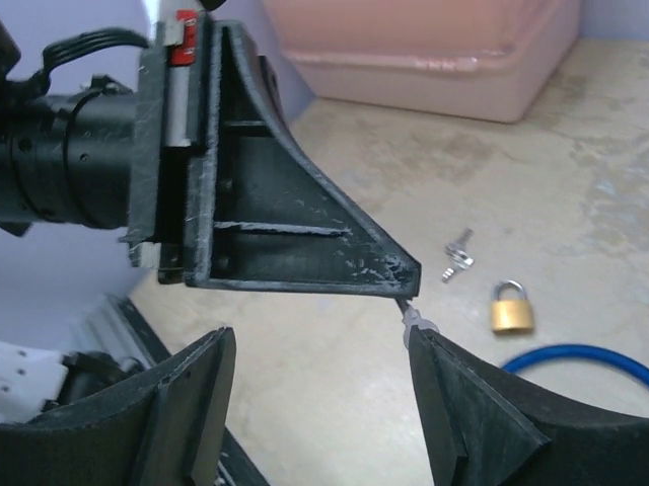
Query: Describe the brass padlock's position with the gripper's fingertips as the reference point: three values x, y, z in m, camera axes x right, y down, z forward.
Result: 0.177, 0.043, 0.269
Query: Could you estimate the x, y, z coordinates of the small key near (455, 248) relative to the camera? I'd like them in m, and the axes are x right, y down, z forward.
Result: 0.147, 0.000, 0.507
